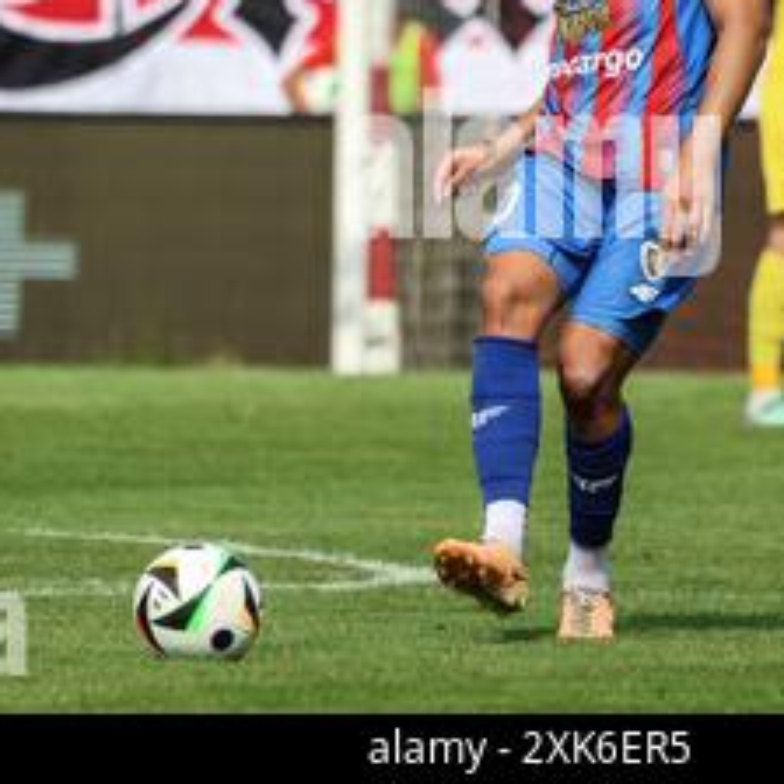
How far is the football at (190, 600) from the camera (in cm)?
927.3
